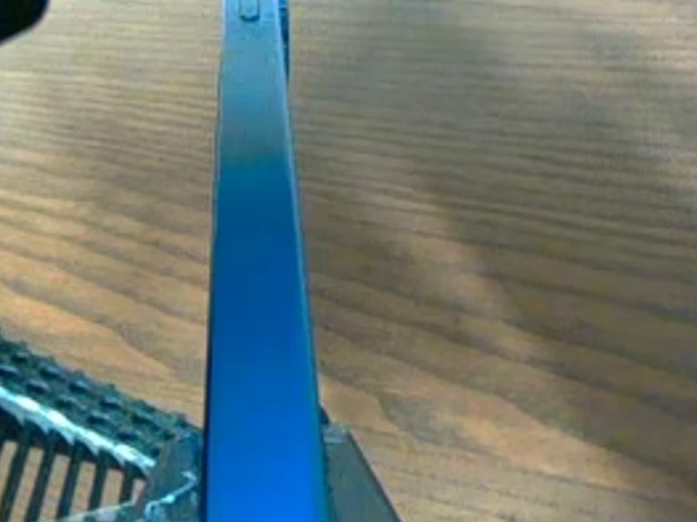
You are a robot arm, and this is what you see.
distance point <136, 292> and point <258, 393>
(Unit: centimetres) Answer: ~27.0 centimetres
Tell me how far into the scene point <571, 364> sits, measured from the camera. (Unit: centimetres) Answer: I'd say 28.9 centimetres.
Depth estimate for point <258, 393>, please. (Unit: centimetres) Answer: Roughly 8.2 centimetres from the viewpoint.
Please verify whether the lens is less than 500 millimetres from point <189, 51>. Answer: Yep.
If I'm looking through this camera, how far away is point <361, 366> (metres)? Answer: I'd say 0.304 metres.
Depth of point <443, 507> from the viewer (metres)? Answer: Around 0.275 metres.
